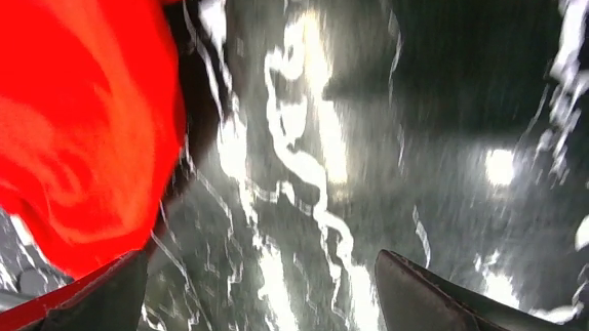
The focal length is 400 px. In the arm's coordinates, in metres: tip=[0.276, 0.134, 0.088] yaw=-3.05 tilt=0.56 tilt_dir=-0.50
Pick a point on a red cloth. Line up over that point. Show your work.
Red cloth: pixel (59, 117)
Spot straight below the gripper: (332, 169)
Offset right in the picture ≈ -0.172 m
Offset up in the picture ≈ 0.010 m
Picture right, in the arm's axes = (cos(yaw), sin(yaw)) = (cos(-3.05), sin(-3.05)) = (-0.996, -0.091)
Picture up, in the arm's axes = (-sin(yaw), cos(yaw)) = (0.091, -0.996)
Move = offset right × picture right + offset up × picture up = -0.172 × (-0.996, -0.091) + 0.010 × (0.091, -0.996) = (0.172, 0.006) m
New position = tip + move = (0.276, 0.134) + (0.172, 0.006) = (0.448, 0.140) m
Distance to move = √(0.172² + 0.006²) = 0.172 m
Lined up before the move (within 0.02 m)? 0.172 ≥ 0.02, so no
